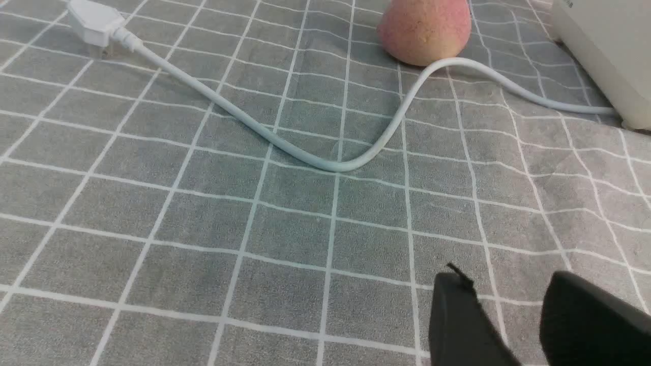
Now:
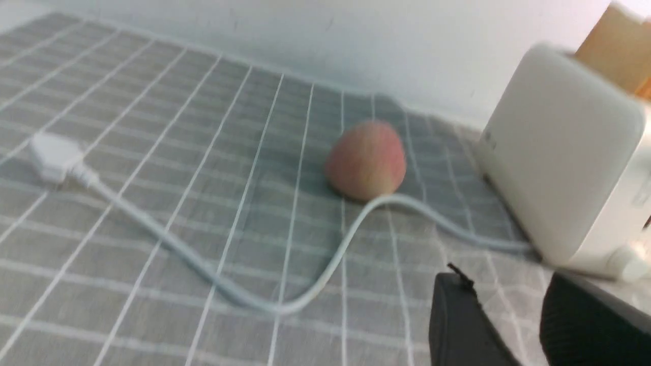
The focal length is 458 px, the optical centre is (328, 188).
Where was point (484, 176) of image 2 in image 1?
[558, 40]
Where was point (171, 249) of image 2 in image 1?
[224, 111]
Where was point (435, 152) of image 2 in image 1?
[499, 15]
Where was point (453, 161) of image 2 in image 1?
[521, 24]
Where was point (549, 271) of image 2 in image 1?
[630, 134]
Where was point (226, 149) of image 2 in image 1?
[270, 16]
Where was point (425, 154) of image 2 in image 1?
[489, 17]
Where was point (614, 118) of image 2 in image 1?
out of view
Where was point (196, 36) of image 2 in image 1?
out of view
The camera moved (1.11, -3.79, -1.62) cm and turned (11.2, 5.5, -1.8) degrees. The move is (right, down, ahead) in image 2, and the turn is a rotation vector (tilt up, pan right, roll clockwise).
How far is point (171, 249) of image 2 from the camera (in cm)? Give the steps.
In image 1: (224, 111)
Lens distortion: small
Without the rotation = (224, 111) rotated by (-11.2, -5.5, 1.8) degrees = (179, 197)
Shift in y = 197 - 249 = -52 px
Pixels from centre = 197 - 188 = 9 px
Depth = (focal length · move down - pixels from centre · move ahead) / shift = (458 · (-3.79) - 9 · (-1.62)) / (-52) = (-1735.82 - (-14.58)) / (-52) = -1721.24 / (-52) = 33.1 cm
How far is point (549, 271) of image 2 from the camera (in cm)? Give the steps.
In image 1: (630, 134)
Lens distortion: small
Without the rotation = (630, 134) rotated by (-11.2, -5.5, 1.8) degrees = (570, 233)
Shift in y = 233 - 271 = -38 px
Pixels from centre = 233 - 188 = 45 px
Depth = (focal length · move down - pixels from centre · move ahead) / shift = (458 · (-3.79) - 45 · (-1.62)) / (-38) = (-1735.82 - (-72.9)) / (-38) = -1662.92 / (-38) = 43.8 cm
